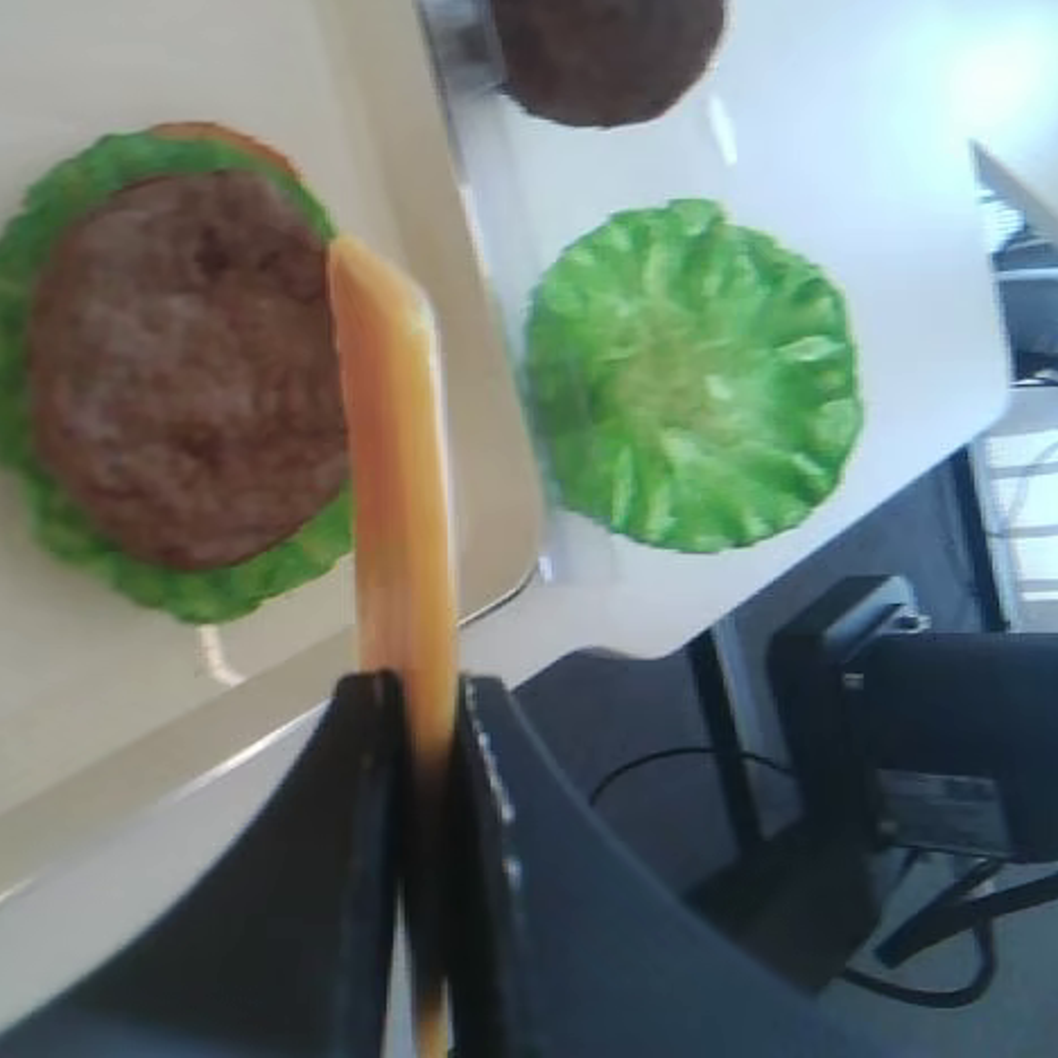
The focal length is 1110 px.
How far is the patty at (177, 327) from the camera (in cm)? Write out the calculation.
Real size ≈ 8.8 cm
Endpoints: (160, 176), (204, 567)
Size in the image = √((204 − 160)² + (567 − 176)²) = 393 px
Distance from the camera = focal length × real size ÷ size in the image = 1110 × 8.8 ÷ 393 = 24.9 cm
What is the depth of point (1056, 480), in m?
3.048
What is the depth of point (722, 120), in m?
0.488
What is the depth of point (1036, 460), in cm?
307.8
